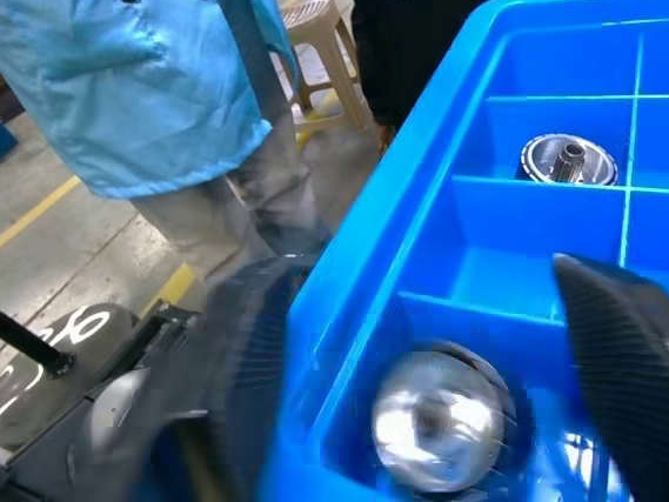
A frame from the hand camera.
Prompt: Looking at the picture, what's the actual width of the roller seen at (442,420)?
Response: about 3.3 centimeters

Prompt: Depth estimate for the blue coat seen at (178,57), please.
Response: about 58.2 centimeters

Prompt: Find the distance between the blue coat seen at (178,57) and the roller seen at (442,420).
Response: about 60.3 centimeters

